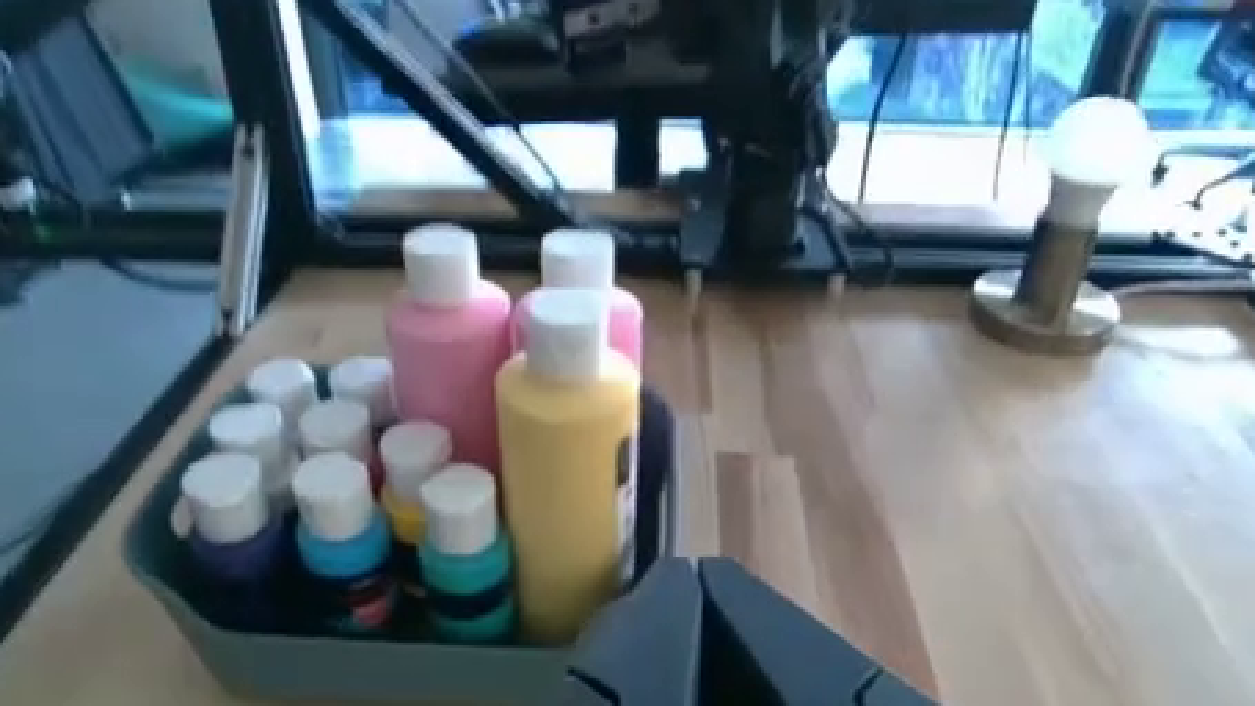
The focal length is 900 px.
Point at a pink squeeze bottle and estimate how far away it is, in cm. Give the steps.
Location: (450, 307)
Edge pixels: (448, 224), (448, 428)
Apparent size = 428 - 224 = 204 px
True size ≈ 7.9 cm
Distance from the camera = focal length × true size / apparent size = 900 × 7.9 / 204 = 34.9 cm
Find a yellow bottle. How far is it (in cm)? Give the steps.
Location: (566, 381)
Edge pixels: (503, 466), (635, 466)
Apparent size = 635 - 503 = 132 px
True size ≈ 4.6 cm
Distance from the camera = focal length × true size / apparent size = 900 × 4.6 / 132 = 31.4 cm
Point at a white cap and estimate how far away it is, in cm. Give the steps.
Location: (462, 489)
Edge pixels: (456, 464), (464, 555)
Apparent size = √((464 - 456)² + (555 - 464)²) = 91 px
True size ≈ 3.3 cm
Distance from the camera = focal length × true size / apparent size = 900 × 3.3 / 91 = 32.6 cm
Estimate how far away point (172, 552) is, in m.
0.33
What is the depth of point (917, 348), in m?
0.60
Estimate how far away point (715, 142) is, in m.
0.65
